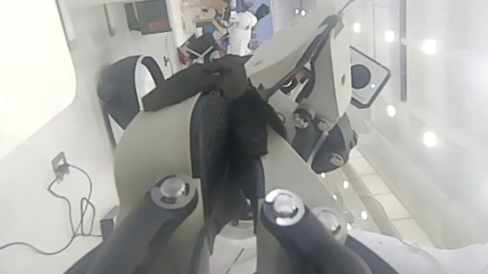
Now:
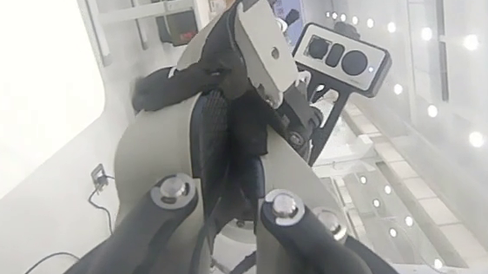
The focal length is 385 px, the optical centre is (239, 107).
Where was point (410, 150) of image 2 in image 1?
[369, 147]
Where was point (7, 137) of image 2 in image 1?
out of view
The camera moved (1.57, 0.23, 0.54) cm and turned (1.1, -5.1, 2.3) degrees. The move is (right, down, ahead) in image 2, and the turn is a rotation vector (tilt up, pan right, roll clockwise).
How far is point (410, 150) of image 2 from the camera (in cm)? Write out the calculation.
Same point in image 1: (369, 147)
Lens distortion: small
Corrected for the turn = (369, 147) rotated by (-1.1, 5.1, -2.3) degrees = (411, 150)
Parallax in x = 411 − 410 = 1 px, too small to triangulate
Depth by eye ≈ 633.4 cm
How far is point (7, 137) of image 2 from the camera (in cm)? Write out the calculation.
Same point in image 1: out of view, so can't triangulate
Depth by eye ≈ 40.0 cm
